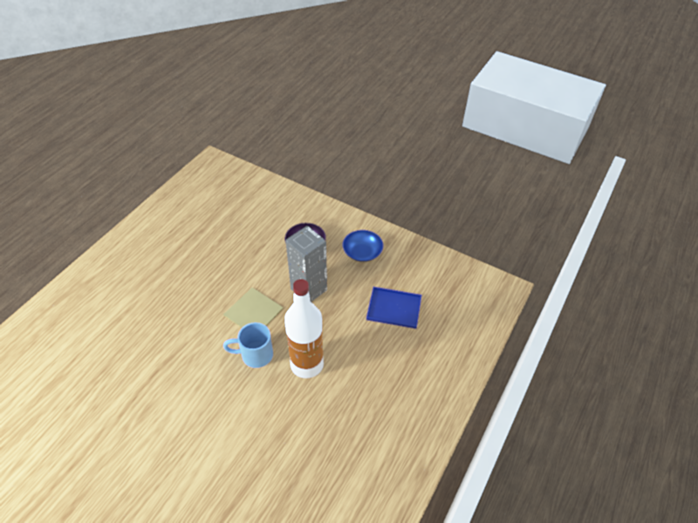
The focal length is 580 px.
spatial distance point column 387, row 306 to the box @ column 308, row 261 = 0.25m.
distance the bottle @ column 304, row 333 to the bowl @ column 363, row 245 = 0.46m.
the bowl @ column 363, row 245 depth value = 1.58m.
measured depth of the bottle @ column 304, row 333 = 1.19m.
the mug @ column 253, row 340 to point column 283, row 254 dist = 0.28m.
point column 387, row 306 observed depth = 1.46m.
